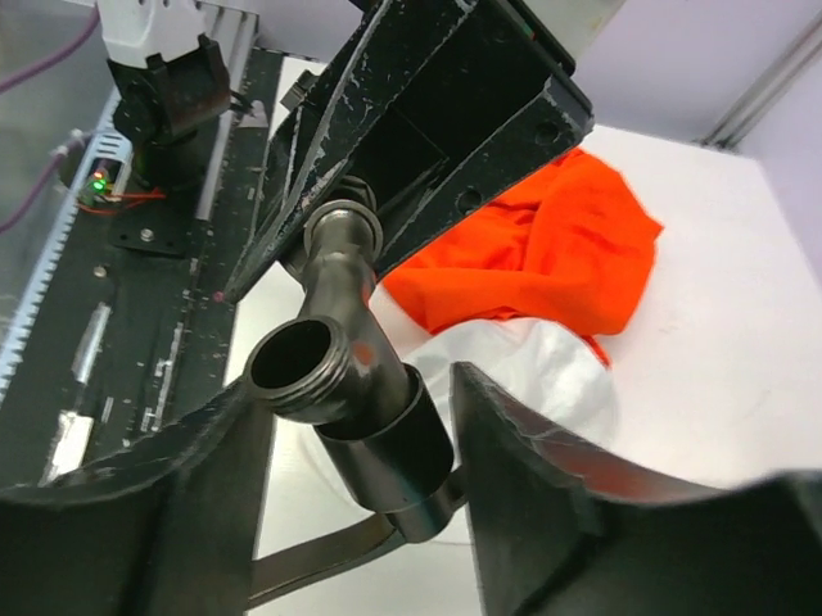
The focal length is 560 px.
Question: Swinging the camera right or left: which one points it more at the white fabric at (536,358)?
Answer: Right.

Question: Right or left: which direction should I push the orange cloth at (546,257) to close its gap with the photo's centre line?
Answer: Left.

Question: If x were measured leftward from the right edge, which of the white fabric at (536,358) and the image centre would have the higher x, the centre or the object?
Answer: The centre.

